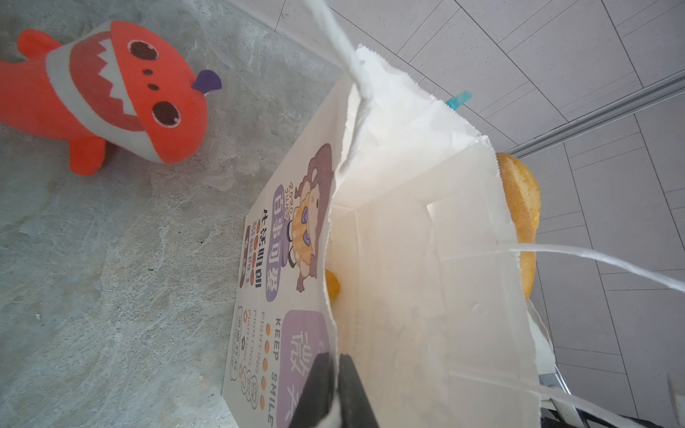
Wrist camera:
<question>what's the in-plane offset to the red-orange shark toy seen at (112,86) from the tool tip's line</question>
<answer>Approximately 19cm to the left and 10cm up.</answer>
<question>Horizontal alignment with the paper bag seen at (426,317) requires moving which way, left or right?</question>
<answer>Easy: right.</answer>
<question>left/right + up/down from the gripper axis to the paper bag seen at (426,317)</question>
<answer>Shift 8cm to the right and 7cm down.</answer>
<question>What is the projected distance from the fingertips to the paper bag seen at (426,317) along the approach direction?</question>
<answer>8cm along the approach axis.</answer>
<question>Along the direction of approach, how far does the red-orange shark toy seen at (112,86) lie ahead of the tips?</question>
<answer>Approximately 18cm.</answer>
